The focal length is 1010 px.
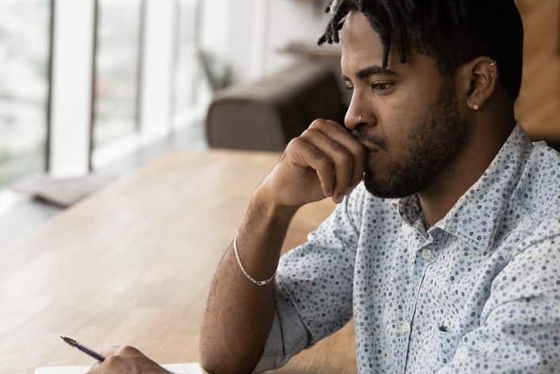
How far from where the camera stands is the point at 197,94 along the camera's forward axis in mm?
7568

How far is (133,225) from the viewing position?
91.5 inches

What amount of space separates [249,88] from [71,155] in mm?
814

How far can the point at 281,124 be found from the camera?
3927 mm

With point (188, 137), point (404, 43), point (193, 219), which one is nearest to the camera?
point (404, 43)

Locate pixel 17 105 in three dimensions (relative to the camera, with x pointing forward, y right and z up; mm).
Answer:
(3931, -1035, 322)

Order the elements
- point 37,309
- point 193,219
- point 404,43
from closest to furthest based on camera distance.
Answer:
point 404,43
point 37,309
point 193,219

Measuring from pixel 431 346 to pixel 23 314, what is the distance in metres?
0.68

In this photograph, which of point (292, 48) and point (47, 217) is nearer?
point (47, 217)

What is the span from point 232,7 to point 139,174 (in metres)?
4.87

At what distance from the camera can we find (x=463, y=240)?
1.31m

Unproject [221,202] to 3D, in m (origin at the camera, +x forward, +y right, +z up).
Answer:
(2.61, -0.15, -0.04)

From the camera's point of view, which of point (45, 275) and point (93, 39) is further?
point (93, 39)

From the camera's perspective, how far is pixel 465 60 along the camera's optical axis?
51.0 inches

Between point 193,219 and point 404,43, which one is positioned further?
point 193,219

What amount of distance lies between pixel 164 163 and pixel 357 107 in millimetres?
1867

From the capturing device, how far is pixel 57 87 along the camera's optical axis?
13.9ft

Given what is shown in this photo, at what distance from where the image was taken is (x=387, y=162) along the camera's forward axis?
1.33 meters

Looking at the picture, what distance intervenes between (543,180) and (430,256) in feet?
0.63

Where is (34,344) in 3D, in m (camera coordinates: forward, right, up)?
(1.49, -0.37, -0.24)

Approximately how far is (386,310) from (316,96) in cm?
365

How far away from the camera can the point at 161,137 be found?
5.56m

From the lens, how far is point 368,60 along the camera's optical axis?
1.30 m
